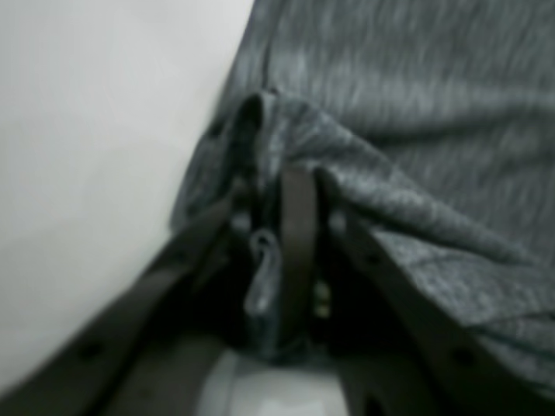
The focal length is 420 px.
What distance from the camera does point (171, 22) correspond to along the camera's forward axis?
0.470 feet

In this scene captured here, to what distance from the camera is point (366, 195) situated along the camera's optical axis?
0.447ft

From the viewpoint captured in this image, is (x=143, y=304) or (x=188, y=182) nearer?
(x=143, y=304)

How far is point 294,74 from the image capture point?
140 mm

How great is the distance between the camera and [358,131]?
5.68 inches

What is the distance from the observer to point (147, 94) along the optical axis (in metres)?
0.146

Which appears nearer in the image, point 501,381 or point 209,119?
point 501,381

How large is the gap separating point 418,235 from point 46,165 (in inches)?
5.09

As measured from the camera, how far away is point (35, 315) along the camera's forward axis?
0.149 meters

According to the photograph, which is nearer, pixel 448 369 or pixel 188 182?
pixel 448 369

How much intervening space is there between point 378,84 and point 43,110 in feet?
0.369

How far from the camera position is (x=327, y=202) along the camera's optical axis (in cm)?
10.4

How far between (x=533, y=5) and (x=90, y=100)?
6.49 inches

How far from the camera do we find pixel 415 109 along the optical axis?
0.150 meters

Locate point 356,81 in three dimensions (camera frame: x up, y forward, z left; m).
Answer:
(0.043, 0.145, -0.027)

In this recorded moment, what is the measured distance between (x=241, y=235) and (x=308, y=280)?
0.063ft

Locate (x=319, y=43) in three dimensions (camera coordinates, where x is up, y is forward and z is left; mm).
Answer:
(55, 143, -14)

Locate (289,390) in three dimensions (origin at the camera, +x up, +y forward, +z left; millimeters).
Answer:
(-75, 171, -5)

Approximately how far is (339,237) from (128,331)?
0.048m

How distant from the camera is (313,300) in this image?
0.103 meters

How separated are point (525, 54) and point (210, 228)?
0.143 meters
